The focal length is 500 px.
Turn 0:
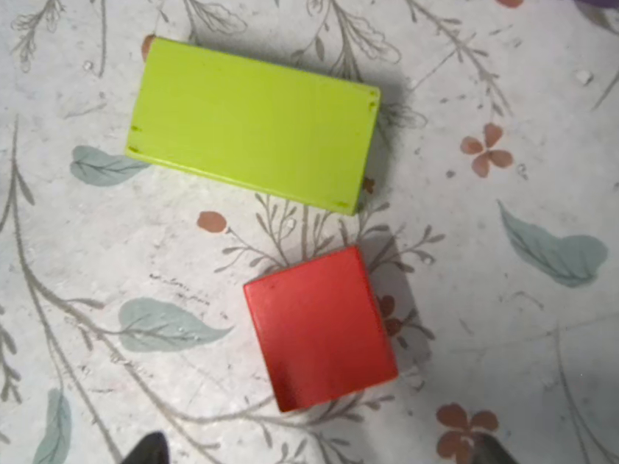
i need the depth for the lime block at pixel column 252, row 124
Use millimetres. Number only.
121

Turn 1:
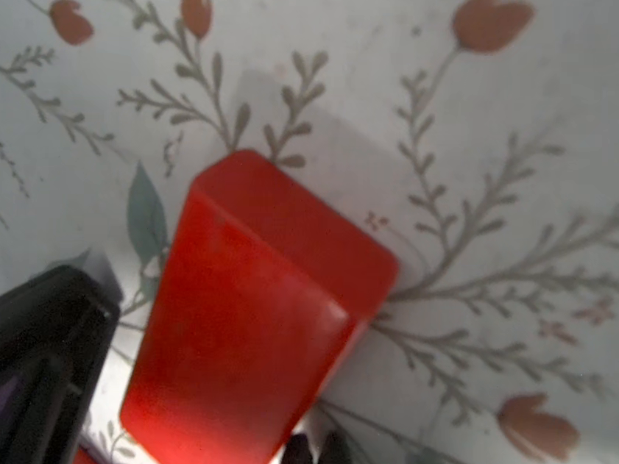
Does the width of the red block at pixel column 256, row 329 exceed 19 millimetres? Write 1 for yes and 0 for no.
1

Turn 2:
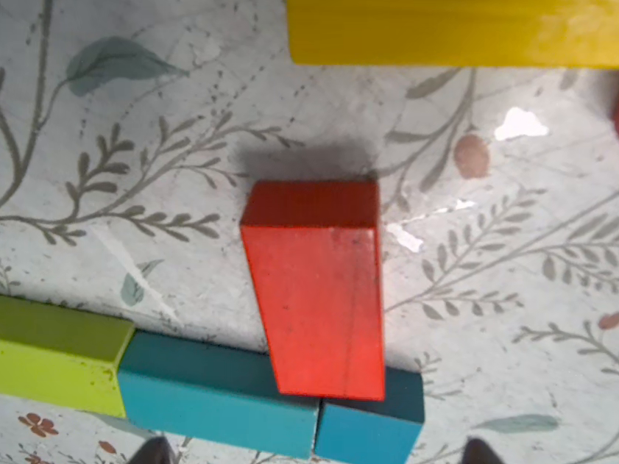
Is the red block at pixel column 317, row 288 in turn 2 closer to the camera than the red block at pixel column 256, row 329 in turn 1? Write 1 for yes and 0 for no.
0

